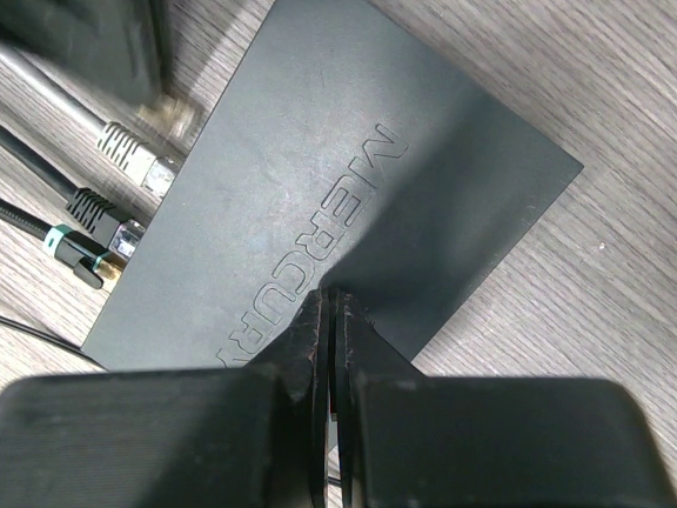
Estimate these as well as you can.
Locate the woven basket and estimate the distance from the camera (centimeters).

Not visible

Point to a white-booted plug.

(x=136, y=167)

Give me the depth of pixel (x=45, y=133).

Around 18.1 cm

